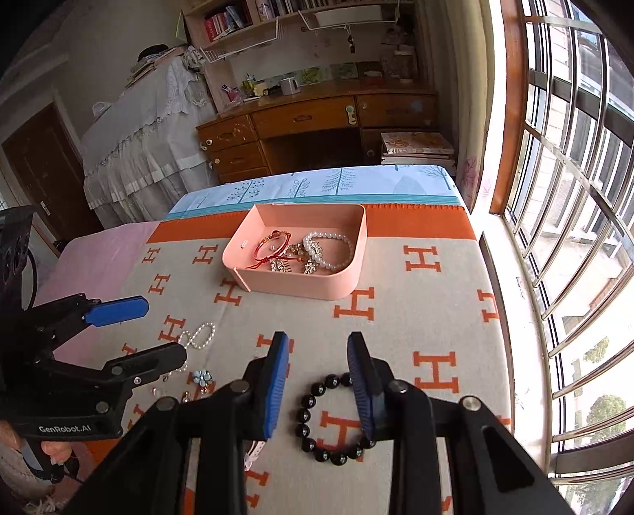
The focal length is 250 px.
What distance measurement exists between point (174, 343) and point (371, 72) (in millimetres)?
1534

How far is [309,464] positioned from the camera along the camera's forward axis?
170 mm

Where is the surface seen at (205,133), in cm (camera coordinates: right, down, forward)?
(-59.7, -67.7, 112.4)

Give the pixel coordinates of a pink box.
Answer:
[349,286]

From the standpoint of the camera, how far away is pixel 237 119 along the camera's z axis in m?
1.052

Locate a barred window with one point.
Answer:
[580,197]

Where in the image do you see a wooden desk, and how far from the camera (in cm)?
(316, 124), 102.0 cm

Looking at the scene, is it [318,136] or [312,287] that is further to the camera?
[318,136]

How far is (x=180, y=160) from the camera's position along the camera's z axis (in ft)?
3.882

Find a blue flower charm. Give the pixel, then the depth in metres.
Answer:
(202, 377), 0.240 metres

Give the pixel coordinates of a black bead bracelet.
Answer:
[316, 417]

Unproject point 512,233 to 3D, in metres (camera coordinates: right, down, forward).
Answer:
(0.720, -0.101, 0.709)

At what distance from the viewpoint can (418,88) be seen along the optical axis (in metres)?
0.811

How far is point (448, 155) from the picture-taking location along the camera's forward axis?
723 millimetres

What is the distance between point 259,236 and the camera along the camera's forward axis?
0.402 metres

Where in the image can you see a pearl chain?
[200, 336]

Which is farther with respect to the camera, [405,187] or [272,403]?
[405,187]

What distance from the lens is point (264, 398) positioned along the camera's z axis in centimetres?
6.9

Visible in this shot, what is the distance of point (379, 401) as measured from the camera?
0.232 feet

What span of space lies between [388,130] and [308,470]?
1136 mm

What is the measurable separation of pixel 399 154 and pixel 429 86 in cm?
45.3

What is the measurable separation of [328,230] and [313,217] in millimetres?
31

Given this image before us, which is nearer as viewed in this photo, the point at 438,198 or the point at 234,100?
the point at 438,198
